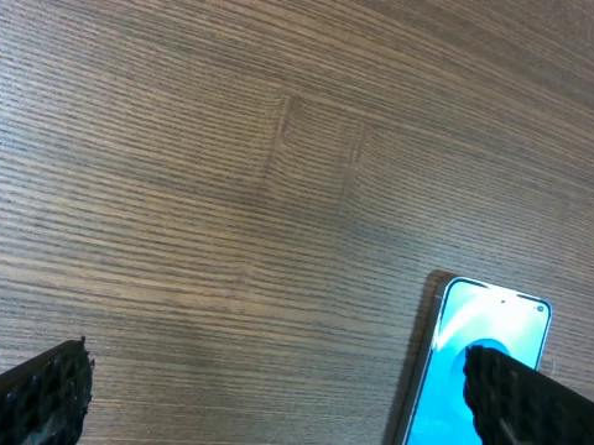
Query: Let me know the depth of the point at (248, 414). Report lengths in inches. Digits only.
Result: 6.7
Query: How far does the point at (313, 427) sit from the point at (248, 414)? Report lengths in inches. Digits only.
Result: 1.3
Query: Please report the distance between the lens and the point at (313, 427). Report lengths in inches. Digits only.
Result: 7.2
Query: How far from the camera would you say the point at (446, 319) is? Report lengths in inches. Digits only.
Result: 7.7
